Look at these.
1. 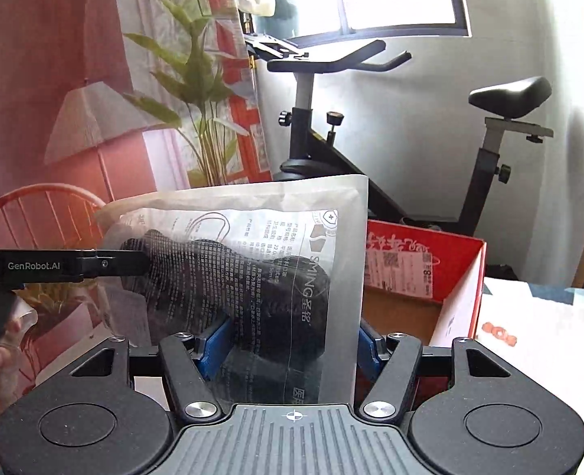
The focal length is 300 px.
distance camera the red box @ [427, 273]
~40.5 cm
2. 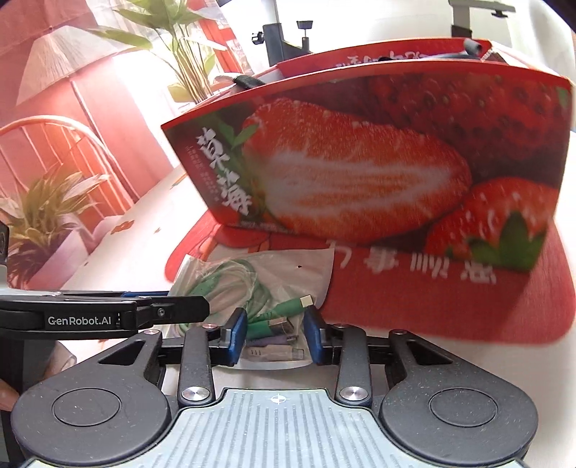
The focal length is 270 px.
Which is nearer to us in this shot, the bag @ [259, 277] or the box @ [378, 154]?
the box
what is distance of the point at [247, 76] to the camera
~18.2 cm
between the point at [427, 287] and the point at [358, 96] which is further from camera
the point at [427, 287]
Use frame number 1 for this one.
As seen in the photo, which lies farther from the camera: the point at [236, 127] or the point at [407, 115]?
the point at [407, 115]
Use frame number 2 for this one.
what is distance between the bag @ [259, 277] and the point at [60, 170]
~43.1 cm
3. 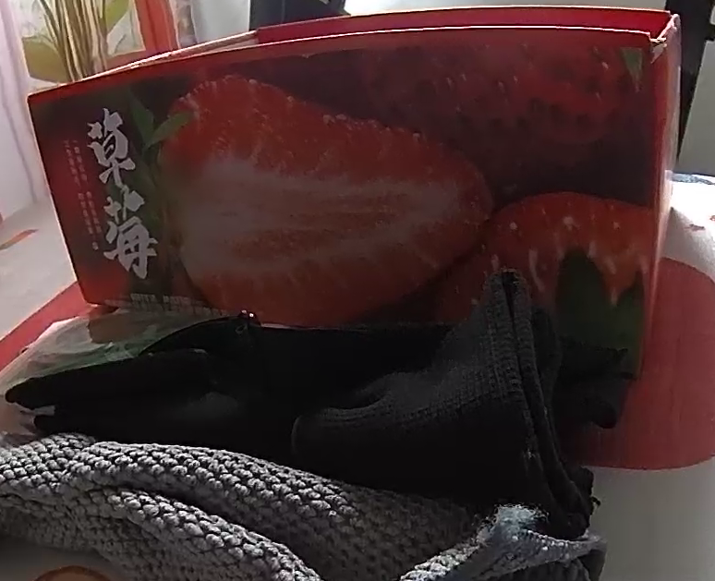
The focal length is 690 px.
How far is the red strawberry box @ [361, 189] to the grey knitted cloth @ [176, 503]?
~14.8 cm
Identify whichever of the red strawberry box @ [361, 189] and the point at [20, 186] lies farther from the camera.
the point at [20, 186]
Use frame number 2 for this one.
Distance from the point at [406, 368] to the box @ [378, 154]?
~11.1 cm
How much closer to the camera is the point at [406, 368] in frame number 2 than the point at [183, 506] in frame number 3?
8.8 cm
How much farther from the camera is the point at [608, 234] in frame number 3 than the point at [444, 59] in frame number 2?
15.3 cm
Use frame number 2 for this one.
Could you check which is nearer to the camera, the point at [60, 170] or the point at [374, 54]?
the point at [374, 54]
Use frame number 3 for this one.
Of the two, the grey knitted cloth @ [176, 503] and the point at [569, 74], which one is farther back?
the point at [569, 74]
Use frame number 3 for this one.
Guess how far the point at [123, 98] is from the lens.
~30.1 cm
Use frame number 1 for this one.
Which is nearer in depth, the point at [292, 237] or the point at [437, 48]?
the point at [292, 237]
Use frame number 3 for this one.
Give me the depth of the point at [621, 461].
~20.8 cm
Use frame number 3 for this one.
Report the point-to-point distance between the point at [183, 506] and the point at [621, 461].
~13.8 cm
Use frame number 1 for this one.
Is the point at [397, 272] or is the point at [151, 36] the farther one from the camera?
the point at [151, 36]
